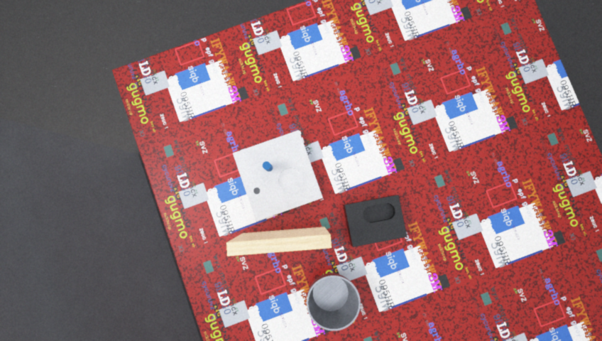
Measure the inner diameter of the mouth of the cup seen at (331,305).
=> 0.092 m.
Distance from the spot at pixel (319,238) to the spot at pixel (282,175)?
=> 0.191 m.
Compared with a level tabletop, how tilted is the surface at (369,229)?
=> 0 deg.
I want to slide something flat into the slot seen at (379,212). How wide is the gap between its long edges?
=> 0.032 m.
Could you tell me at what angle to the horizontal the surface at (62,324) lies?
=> 90 deg.
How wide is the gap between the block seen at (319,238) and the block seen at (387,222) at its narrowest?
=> 0.045 m.
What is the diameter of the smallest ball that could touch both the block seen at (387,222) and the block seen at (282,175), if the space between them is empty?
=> 0.044 m.
